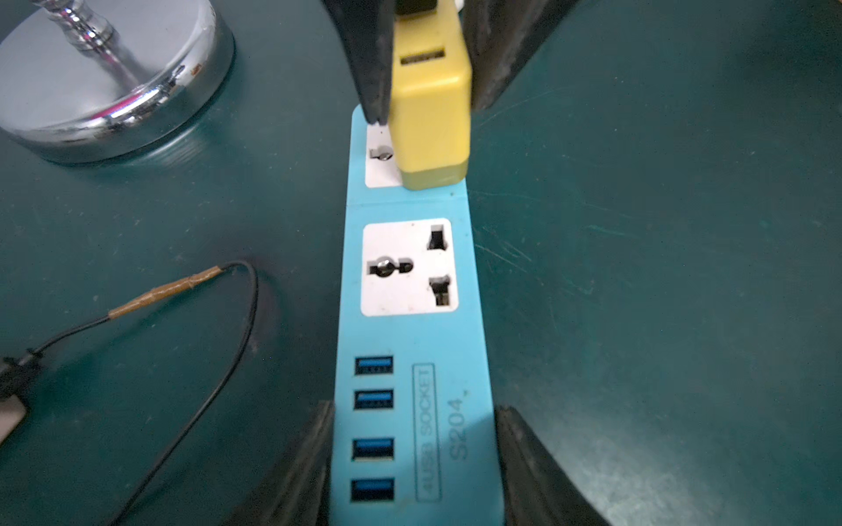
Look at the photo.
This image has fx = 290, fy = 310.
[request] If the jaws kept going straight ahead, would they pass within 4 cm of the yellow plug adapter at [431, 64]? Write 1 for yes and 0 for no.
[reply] 0
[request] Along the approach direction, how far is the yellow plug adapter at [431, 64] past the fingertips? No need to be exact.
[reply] Approx. 1 in
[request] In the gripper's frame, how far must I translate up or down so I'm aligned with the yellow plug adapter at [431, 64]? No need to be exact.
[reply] 4 in up
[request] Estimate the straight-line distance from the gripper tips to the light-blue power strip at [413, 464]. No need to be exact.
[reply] Approx. 1 in
